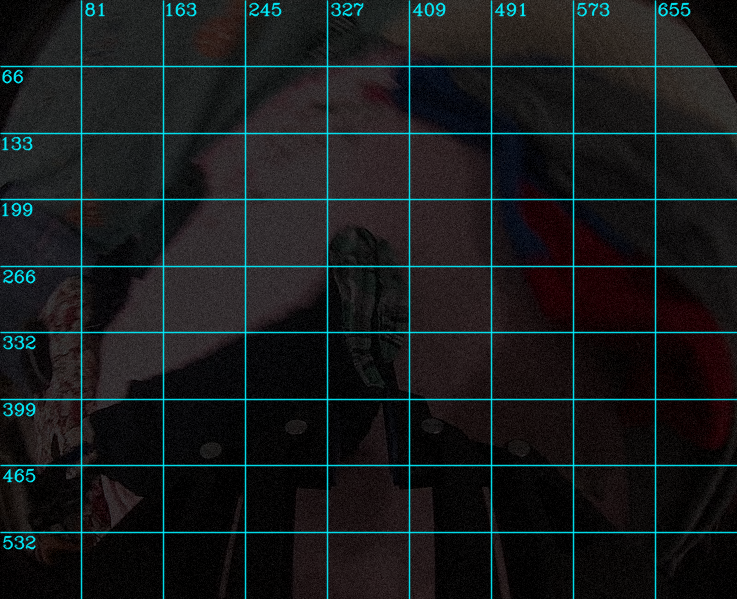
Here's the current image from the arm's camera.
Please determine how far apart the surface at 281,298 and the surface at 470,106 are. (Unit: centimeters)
28.7
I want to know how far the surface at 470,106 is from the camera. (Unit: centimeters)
24.1
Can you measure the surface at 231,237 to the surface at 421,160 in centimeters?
26.6
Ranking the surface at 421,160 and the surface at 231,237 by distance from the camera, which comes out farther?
surface at 231,237
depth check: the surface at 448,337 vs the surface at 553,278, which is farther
surface at 448,337
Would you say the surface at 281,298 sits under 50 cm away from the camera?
yes
